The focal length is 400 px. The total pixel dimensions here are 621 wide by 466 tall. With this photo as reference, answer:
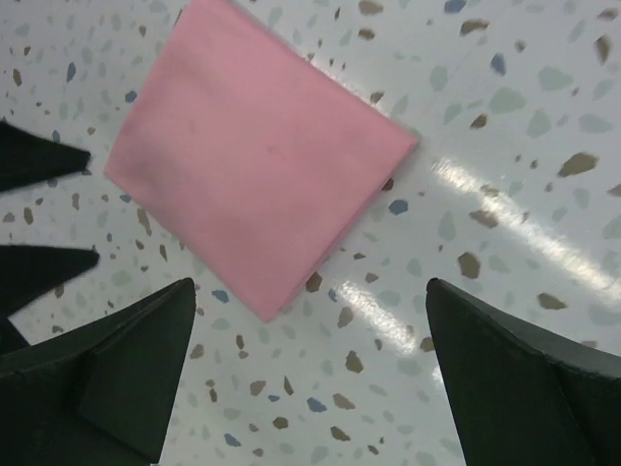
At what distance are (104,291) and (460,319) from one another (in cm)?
42.4

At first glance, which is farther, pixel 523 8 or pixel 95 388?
pixel 523 8

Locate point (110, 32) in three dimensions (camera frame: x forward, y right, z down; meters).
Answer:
(0.415, -0.207, -0.208)

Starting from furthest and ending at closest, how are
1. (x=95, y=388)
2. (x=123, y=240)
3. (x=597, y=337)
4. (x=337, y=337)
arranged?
(x=123, y=240) → (x=337, y=337) → (x=597, y=337) → (x=95, y=388)

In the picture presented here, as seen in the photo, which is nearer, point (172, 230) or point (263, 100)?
point (263, 100)

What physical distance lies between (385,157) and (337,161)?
4.0 cm

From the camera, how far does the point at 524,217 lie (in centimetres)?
29.4

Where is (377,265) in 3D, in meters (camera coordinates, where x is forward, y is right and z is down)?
(0.334, 0.056, 0.027)

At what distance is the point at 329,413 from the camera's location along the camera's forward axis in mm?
357

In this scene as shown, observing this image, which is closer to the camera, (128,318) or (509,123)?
(128,318)

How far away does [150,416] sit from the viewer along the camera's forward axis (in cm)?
10.8

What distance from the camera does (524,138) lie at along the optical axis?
290 millimetres

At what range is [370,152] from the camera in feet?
1.038

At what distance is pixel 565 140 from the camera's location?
0.281 m

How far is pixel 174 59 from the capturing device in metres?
0.375

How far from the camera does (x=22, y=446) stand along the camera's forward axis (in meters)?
0.063

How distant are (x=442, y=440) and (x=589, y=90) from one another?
0.287 m

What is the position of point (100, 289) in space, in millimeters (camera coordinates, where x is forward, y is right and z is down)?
(441, -233, 63)

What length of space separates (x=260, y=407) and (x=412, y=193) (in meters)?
0.245

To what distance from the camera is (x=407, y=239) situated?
0.324 meters

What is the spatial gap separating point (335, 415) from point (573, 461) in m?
0.314

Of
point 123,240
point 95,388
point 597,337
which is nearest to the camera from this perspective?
point 95,388

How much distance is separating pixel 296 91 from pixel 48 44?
309mm
